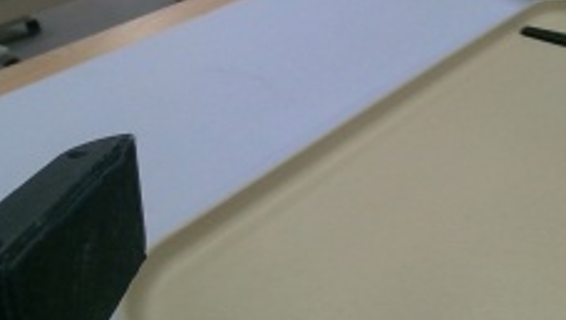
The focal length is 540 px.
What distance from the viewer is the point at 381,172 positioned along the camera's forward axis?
27.2 cm

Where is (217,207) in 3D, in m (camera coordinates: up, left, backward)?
(-0.021, 0.030, -0.253)

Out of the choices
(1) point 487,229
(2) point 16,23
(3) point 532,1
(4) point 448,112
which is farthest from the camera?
(2) point 16,23

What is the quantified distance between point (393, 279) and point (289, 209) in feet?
0.206

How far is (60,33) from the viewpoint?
1.385 metres

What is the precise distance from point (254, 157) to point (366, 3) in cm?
21.6

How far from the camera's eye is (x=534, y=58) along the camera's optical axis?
0.338 m

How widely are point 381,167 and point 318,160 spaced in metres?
0.033

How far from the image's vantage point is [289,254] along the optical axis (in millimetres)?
238

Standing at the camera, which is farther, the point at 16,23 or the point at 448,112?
the point at 16,23

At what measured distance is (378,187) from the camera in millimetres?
264

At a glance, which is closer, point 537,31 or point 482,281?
point 482,281

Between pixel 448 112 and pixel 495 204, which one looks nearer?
pixel 495 204

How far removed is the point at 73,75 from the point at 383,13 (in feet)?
0.797

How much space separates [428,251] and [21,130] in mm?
265

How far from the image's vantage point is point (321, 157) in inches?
11.15

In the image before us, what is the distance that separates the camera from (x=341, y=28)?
413 millimetres

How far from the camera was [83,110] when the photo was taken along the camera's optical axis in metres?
0.360

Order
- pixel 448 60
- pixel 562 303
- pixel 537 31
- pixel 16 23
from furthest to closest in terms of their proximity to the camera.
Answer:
1. pixel 16 23
2. pixel 537 31
3. pixel 448 60
4. pixel 562 303

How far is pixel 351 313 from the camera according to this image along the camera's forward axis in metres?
0.210

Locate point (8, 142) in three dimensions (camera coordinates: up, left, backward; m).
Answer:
(0.011, 0.167, -0.341)

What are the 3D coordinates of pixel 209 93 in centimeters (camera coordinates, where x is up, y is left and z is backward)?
(4.5, 4.8, -35.9)

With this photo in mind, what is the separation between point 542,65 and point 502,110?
60mm
